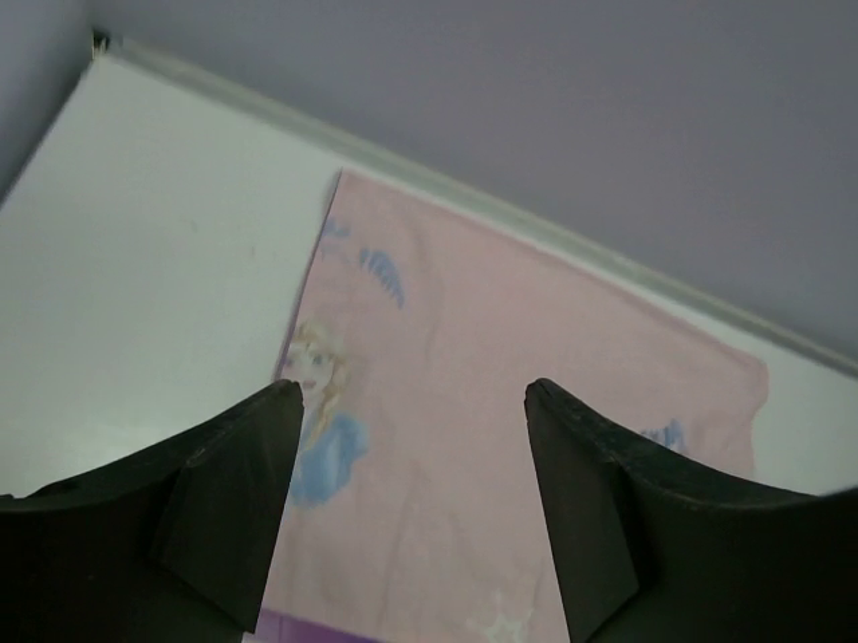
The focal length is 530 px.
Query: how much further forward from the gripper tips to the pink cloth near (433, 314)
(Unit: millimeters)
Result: 245 mm
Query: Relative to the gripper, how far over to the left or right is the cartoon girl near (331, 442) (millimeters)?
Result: 76 mm left
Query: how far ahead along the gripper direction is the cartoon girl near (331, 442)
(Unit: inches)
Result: 4.6 in
